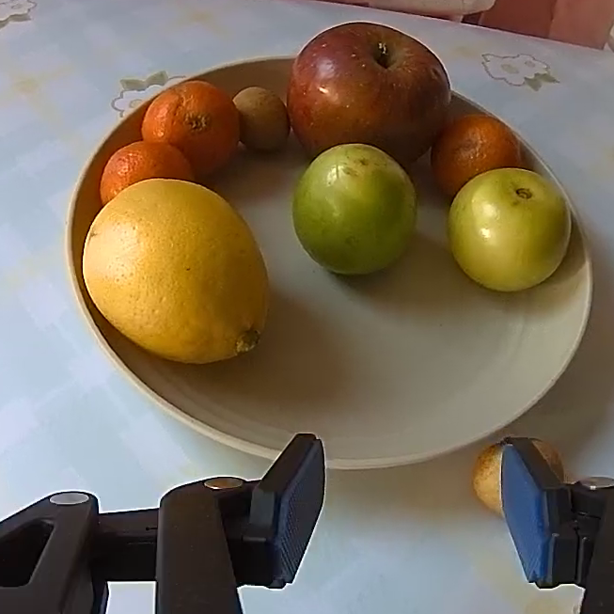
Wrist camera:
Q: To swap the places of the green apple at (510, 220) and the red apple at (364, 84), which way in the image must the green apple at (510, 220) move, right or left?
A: left
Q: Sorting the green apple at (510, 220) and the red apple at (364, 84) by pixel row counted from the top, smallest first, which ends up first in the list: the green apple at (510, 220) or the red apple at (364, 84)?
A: the red apple
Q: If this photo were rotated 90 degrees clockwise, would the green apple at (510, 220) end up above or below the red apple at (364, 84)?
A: below
